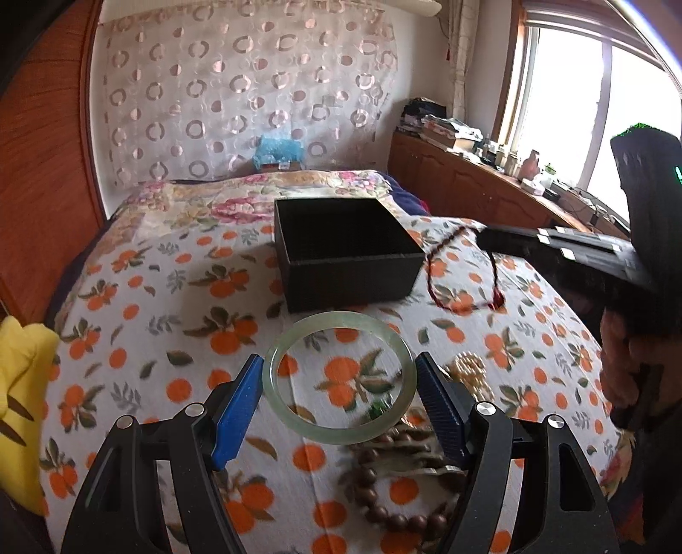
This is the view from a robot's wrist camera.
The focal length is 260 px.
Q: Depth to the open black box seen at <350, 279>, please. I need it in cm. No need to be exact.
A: About 22 centimetres.
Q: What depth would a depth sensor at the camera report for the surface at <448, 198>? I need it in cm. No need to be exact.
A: About 159 centimetres.
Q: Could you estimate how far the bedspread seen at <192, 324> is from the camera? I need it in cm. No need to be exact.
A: About 21 centimetres.
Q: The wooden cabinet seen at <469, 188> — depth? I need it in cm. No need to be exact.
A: About 140 centimetres.
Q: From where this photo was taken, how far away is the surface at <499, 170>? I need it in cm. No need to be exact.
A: About 138 centimetres.
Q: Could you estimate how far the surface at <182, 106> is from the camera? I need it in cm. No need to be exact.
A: About 125 centimetres.
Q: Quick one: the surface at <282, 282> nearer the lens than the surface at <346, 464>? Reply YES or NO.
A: NO.
